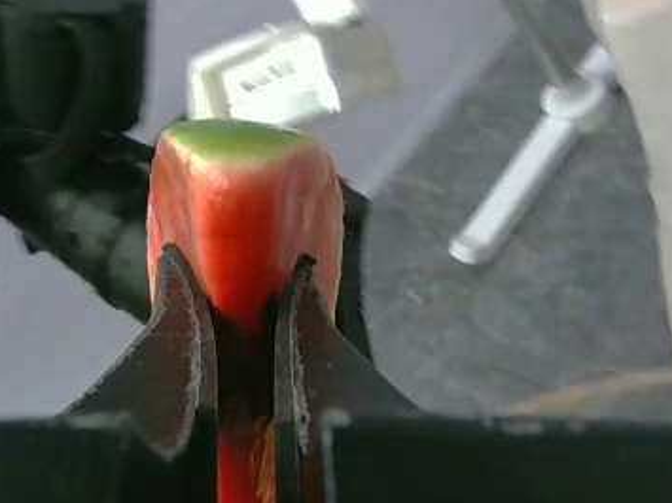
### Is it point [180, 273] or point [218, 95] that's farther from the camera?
point [218, 95]

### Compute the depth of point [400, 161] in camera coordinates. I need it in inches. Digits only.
32

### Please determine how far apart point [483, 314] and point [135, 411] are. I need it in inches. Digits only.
24

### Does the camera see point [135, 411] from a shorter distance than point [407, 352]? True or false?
True.

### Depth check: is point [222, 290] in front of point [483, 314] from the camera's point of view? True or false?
True.

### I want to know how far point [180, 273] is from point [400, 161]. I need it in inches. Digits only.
28

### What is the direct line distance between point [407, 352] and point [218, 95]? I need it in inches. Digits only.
20

